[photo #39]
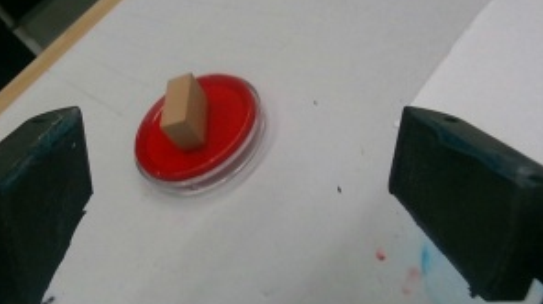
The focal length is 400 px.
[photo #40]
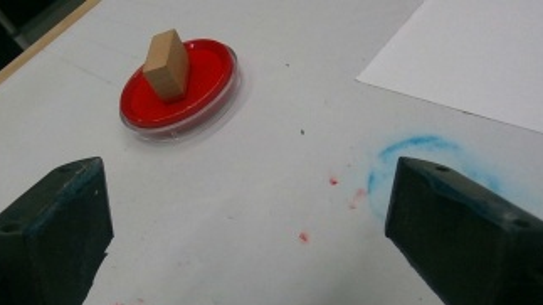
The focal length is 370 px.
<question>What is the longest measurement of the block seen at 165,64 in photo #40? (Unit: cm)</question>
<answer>It's 4.0 centimetres long.</answer>
